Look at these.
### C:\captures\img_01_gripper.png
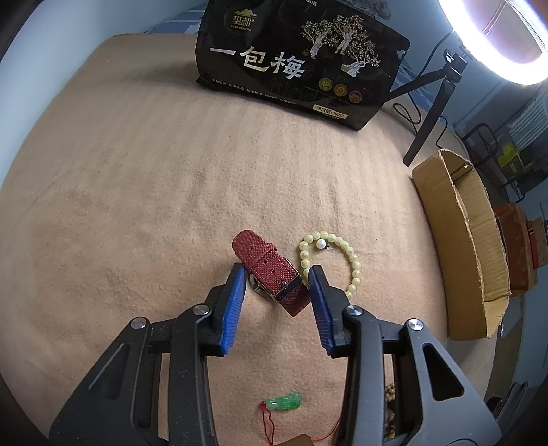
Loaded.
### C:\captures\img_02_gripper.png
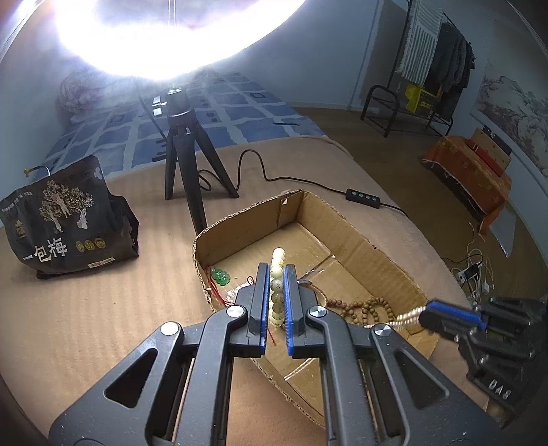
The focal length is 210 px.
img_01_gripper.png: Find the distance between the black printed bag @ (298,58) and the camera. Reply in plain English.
About 0.190 m from the camera.
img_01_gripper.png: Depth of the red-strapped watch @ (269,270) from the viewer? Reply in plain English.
Looks like 0.120 m.
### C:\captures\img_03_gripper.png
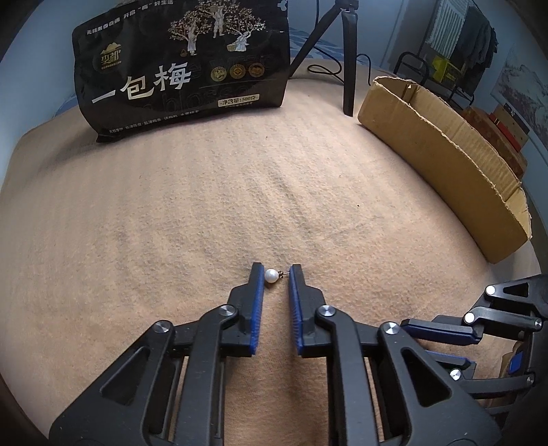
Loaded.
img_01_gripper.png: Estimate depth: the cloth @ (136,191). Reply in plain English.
0.155 m, roughly.
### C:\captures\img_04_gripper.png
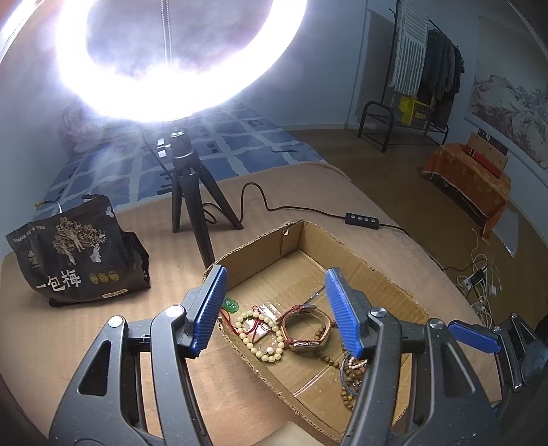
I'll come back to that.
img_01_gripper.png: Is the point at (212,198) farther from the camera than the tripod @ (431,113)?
No.
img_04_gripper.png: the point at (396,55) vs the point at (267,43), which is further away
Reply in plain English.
The point at (396,55) is the farther one.
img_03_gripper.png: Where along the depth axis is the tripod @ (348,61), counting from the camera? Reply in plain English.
Estimated at 0.214 m.
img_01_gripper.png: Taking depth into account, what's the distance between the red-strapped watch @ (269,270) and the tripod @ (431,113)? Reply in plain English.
About 0.316 m apart.
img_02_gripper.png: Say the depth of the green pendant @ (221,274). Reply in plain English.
Estimated at 0.239 m.
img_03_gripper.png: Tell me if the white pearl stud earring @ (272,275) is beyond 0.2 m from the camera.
No.
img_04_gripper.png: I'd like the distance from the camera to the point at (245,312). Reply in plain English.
It's roughly 0.242 m from the lens.
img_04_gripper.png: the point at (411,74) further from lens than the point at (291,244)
Yes.
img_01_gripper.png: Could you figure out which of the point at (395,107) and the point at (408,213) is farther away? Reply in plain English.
The point at (395,107), it's more distant.
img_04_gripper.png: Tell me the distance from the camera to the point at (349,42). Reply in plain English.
1.301 m.
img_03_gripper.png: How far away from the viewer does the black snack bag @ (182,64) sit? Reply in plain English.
Around 0.157 m.
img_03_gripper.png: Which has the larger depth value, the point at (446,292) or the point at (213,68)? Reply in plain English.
Farther: the point at (213,68)
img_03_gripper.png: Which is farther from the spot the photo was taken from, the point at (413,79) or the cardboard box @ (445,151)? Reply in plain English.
The point at (413,79), it's more distant.
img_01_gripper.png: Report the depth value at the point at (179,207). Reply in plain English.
0.161 m.
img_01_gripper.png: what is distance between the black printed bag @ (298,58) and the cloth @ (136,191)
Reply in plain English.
They're about 0.219 m apart.
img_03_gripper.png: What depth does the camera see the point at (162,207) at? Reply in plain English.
0.140 m, roughly.
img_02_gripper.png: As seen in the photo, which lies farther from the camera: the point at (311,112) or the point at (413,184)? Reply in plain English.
The point at (311,112) is further.
